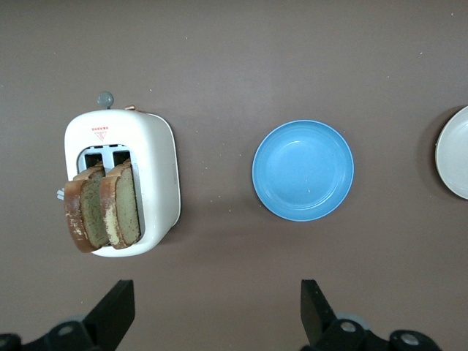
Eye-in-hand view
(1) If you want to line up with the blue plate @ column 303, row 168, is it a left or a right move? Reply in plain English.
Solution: Right, no doubt.
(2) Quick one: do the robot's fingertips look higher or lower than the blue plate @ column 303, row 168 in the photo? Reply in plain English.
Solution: In the photo, the robot's fingertips appear lower than the blue plate @ column 303, row 168.
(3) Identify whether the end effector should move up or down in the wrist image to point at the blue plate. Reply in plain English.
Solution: Up.
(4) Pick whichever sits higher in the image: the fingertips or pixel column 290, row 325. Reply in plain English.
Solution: In the image, the fingertips appear higher than pixel column 290, row 325.
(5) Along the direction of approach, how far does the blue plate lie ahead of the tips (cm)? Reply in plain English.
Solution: Looks like 40.6cm.
